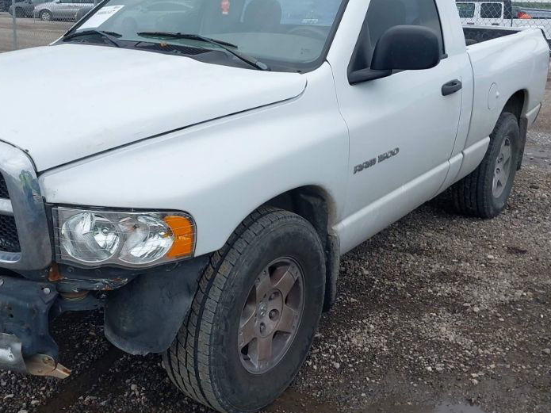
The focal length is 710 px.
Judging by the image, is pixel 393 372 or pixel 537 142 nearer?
pixel 393 372

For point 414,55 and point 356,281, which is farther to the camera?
point 356,281

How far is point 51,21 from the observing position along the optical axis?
52.5ft

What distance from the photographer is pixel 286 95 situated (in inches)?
119

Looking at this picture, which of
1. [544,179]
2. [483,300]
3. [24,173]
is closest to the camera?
[24,173]

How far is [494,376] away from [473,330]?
1.50 ft

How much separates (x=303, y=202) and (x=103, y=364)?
1234 millimetres

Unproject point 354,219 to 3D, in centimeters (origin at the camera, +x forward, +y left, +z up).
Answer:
(352, -39, -6)

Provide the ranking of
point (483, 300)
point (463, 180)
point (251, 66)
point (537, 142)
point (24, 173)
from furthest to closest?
point (537, 142) > point (463, 180) > point (483, 300) > point (251, 66) > point (24, 173)

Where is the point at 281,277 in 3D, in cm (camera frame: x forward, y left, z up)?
(300, -2, -30)

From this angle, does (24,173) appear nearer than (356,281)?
Yes

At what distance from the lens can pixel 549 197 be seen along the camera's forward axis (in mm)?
6350

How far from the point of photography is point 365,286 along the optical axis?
4.39 metres

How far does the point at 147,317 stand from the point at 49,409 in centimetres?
85

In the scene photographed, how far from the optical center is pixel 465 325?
3.99m

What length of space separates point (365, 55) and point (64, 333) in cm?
210

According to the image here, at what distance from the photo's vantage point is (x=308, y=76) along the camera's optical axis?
315 centimetres

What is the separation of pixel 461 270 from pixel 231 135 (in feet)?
8.17

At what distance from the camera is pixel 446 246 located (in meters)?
5.09

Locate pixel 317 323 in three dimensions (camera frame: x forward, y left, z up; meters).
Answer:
(3.32, -0.19, -0.54)

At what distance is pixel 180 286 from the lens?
8.35 feet

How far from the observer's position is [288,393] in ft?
10.7

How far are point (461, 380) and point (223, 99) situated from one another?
179 cm
